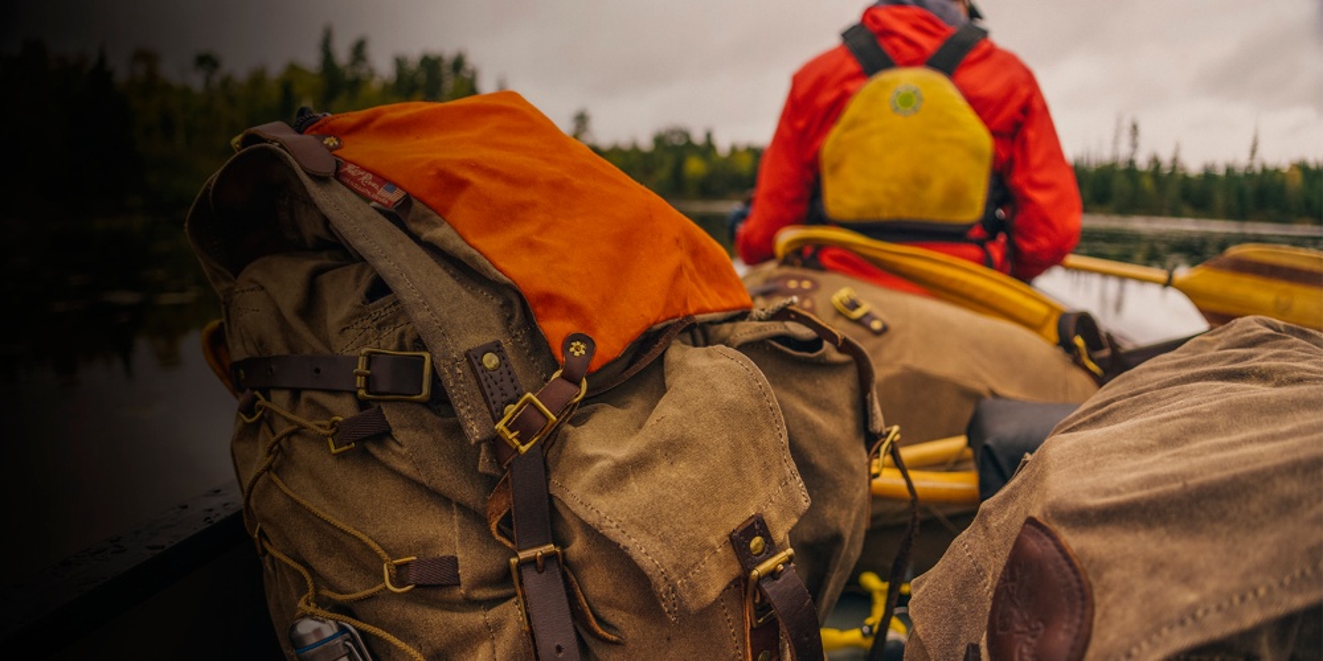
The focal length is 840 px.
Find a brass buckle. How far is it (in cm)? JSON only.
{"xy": [540, 409], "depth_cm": 51.4}
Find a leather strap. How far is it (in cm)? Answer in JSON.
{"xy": [341, 373], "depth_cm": 54.5}
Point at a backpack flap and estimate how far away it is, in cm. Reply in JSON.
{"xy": [541, 214], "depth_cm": 58.5}
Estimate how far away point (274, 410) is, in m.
0.558
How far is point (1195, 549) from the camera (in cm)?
36.1
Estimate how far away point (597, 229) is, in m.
0.592
